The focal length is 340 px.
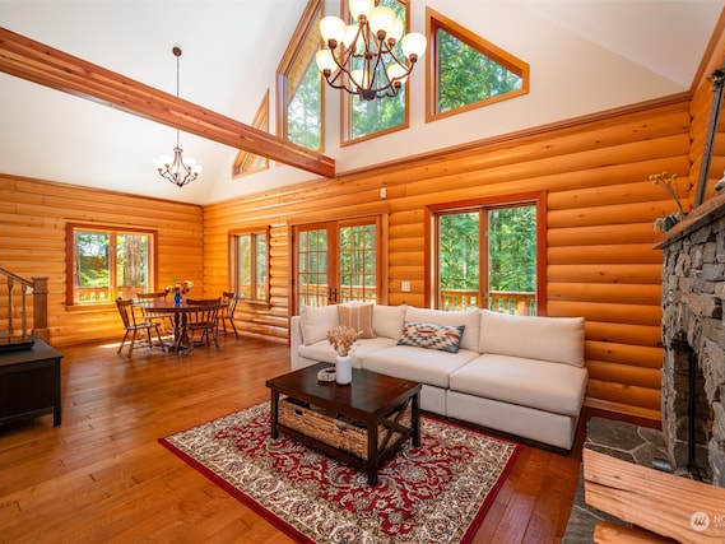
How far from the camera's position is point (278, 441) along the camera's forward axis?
2627 mm

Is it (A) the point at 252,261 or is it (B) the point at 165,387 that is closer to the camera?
(B) the point at 165,387

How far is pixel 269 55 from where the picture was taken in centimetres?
603

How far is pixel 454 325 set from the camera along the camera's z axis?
143 inches

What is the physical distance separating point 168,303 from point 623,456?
20.3ft

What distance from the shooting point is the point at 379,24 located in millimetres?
2516

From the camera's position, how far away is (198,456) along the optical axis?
246 cm

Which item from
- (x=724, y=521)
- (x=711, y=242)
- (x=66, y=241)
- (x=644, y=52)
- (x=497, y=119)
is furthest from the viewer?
(x=66, y=241)

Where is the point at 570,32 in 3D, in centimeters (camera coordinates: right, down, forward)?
(201, -231, 320)

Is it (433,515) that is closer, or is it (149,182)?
(433,515)

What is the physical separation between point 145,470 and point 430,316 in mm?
2783

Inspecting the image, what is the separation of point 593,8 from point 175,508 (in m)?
4.70

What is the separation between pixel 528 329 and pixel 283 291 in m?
4.40

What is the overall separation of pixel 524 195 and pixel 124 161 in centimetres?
665

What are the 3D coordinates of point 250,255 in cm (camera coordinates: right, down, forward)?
(-226, -34, 707)

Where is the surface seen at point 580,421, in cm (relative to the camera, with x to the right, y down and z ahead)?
(194, 133, 295)

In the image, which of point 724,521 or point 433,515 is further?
point 433,515

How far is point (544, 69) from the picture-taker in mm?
3397

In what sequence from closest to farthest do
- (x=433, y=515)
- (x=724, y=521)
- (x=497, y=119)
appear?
1. (x=724, y=521)
2. (x=433, y=515)
3. (x=497, y=119)

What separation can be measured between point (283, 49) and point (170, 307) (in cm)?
468

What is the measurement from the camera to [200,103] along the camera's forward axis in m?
5.96

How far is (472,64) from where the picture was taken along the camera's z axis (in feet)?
13.0

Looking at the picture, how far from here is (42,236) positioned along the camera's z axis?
234 inches
